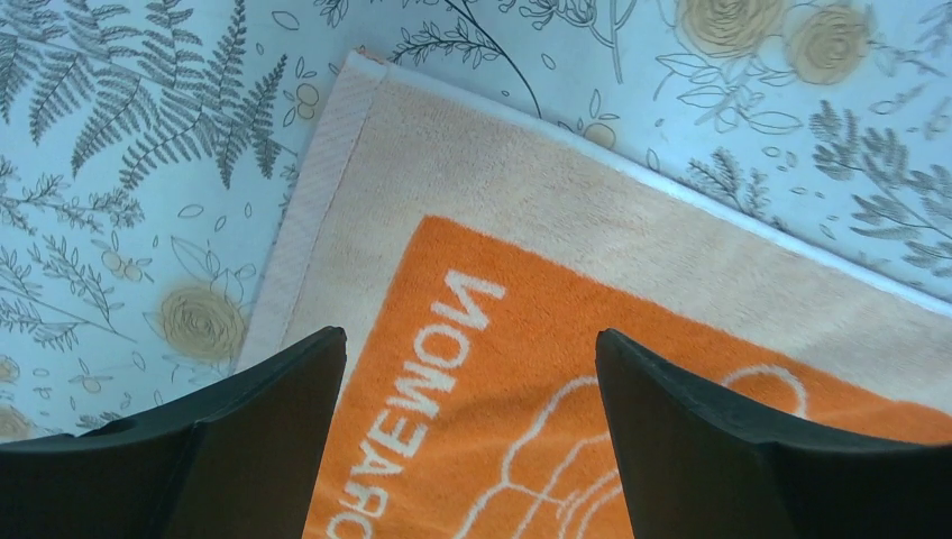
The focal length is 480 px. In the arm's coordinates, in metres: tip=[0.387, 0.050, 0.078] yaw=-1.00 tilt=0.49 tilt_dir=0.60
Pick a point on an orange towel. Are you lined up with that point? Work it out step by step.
Orange towel: pixel (494, 247)
Going straight down, the gripper lands at: (475, 260)
Error right in the image ≈ 0.007 m
Error up in the image ≈ 0.006 m
Image right, in the arm's axes = (cos(yaw), sin(yaw)) = (cos(-1.00), sin(-1.00)) = (0.540, -0.841)
Image up, in the arm's axes = (-sin(yaw), cos(yaw)) = (0.841, 0.540)
Move = error right × image right + error up × image up = 0.007 × (0.540, -0.841) + 0.006 × (0.841, 0.540) = (0.009, -0.003) m
Goal = tip + move = (0.387, 0.050) + (0.009, -0.003) = (0.396, 0.047) m
Length of the move = √(0.009² + (-0.003)²) = 0.009 m
Lined up (within 0.02 m)? 0.009 < 0.02, so yes
